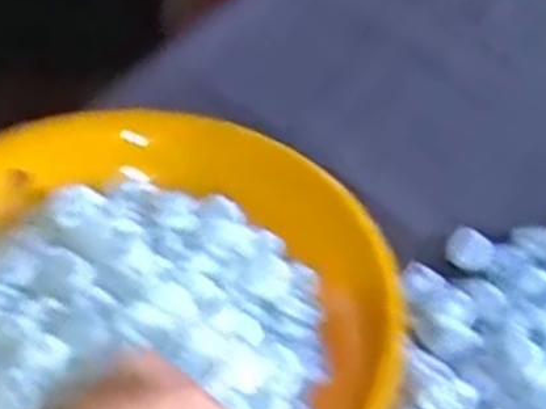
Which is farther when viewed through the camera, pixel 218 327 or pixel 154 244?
pixel 154 244

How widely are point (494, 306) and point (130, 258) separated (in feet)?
0.544

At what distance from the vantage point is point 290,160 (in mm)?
492

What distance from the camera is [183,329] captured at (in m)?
0.430

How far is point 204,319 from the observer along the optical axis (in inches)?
17.23

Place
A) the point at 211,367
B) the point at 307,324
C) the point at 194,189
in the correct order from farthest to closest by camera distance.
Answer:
the point at 194,189
the point at 307,324
the point at 211,367

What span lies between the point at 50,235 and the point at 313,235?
12.4 centimetres

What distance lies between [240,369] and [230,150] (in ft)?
0.410

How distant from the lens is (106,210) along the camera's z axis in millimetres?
500

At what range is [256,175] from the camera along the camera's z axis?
49.8cm

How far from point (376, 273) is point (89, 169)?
0.158 metres

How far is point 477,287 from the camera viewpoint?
482 millimetres

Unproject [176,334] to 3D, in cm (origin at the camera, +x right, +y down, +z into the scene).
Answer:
(-4.0, 5.4, 42.6)

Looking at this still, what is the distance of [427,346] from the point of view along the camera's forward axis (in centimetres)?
46.6

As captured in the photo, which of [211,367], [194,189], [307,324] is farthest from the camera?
[194,189]

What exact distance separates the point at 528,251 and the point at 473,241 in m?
0.026

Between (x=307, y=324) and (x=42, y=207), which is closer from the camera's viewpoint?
(x=307, y=324)

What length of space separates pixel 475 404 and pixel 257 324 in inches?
3.86

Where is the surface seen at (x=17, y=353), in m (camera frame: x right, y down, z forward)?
(-0.105, 0.061, 0.420)

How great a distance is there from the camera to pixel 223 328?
17.20 inches

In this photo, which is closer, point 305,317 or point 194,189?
point 305,317

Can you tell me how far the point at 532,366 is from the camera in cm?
44.6

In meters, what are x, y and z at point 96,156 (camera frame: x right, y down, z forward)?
(-0.088, -0.024, 0.517)
